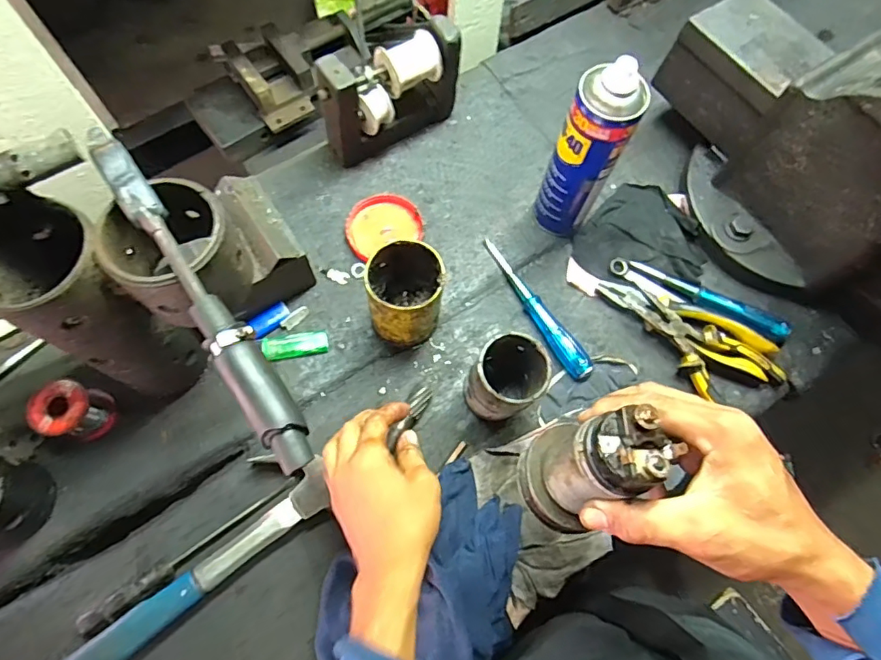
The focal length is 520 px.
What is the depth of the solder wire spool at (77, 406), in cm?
52.1
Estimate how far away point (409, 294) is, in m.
0.509
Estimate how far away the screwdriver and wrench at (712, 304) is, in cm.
61.2
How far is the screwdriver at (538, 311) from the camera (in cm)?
60.2
